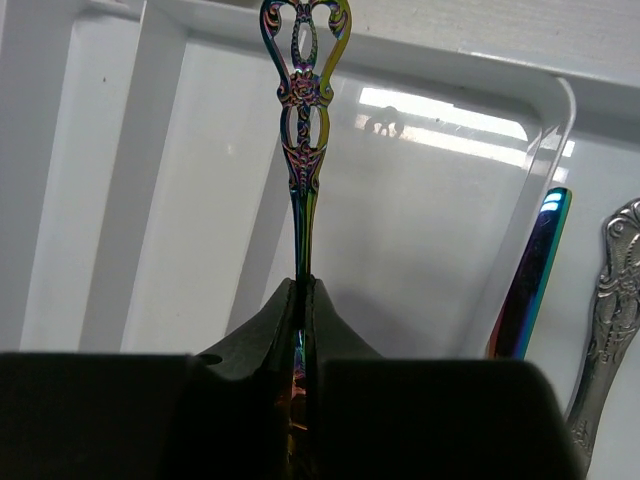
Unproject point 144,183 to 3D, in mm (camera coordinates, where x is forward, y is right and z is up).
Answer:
(211, -95, 34)

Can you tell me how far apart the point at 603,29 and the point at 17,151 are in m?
0.29

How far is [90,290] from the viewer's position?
201 millimetres

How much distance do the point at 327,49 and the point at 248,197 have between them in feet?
0.30

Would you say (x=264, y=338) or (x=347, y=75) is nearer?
(x=264, y=338)

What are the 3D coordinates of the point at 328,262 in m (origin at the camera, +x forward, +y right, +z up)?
(0.192, 0.004, -0.008)

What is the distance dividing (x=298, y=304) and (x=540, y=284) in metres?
0.11

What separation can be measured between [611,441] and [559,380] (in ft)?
0.10

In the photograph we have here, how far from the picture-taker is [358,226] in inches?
7.34

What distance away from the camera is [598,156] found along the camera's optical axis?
0.513ft

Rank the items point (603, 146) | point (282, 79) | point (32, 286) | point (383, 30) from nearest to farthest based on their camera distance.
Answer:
point (282, 79)
point (603, 146)
point (383, 30)
point (32, 286)

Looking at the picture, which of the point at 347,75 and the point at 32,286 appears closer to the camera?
the point at 347,75

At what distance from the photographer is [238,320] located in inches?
7.45

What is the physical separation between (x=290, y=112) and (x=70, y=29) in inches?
7.38

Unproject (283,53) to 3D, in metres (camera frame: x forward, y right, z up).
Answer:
(0.123, -0.012, 0.061)

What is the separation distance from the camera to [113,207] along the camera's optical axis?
0.20 metres

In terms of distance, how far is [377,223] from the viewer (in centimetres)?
18.4

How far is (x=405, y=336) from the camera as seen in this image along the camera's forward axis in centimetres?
18.5

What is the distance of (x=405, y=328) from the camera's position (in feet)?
0.60

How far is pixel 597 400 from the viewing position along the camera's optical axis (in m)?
0.16

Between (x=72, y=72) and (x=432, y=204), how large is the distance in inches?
8.62

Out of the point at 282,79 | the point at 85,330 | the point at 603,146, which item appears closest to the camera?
the point at 282,79

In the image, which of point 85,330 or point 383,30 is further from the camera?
point 85,330
